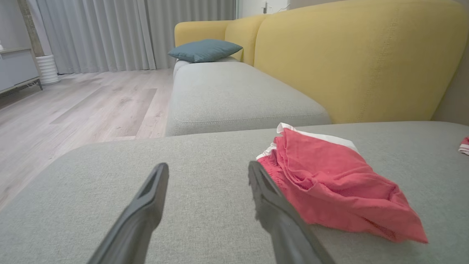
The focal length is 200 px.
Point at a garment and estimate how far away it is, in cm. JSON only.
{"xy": [343, 197], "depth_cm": 19.0}
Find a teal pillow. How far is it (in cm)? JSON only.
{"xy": [210, 49], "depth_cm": 159.5}
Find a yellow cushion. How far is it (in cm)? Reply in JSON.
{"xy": [365, 51], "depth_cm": 57.0}
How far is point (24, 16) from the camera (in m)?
2.387
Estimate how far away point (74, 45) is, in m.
3.212
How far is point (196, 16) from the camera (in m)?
3.200
